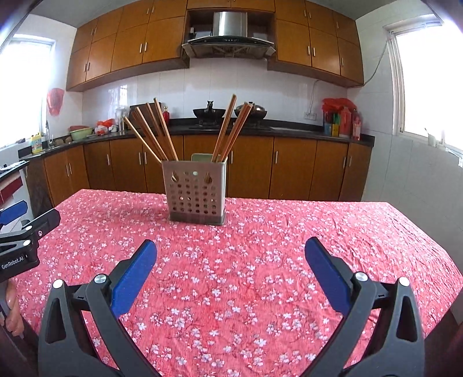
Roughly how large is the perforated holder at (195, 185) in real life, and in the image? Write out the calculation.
Actual size ≈ 15.8 cm
Opposite edges: (192, 222), (194, 153)
Size in pixels = √((194 − 192)² + (222 − 153)²) = 69 px
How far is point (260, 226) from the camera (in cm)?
40.0
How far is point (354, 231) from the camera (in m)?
0.367
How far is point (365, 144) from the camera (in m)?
1.471
